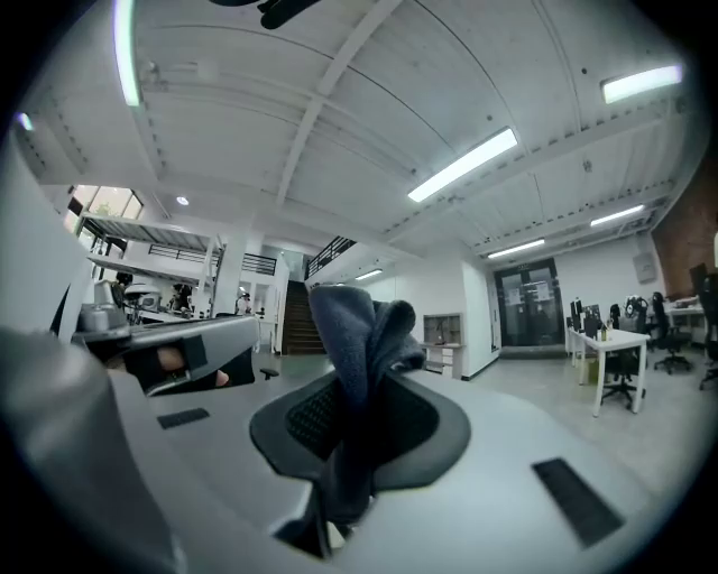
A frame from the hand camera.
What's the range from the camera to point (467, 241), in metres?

3.47 m

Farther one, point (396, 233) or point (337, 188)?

point (396, 233)

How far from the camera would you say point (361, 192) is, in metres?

2.21 m

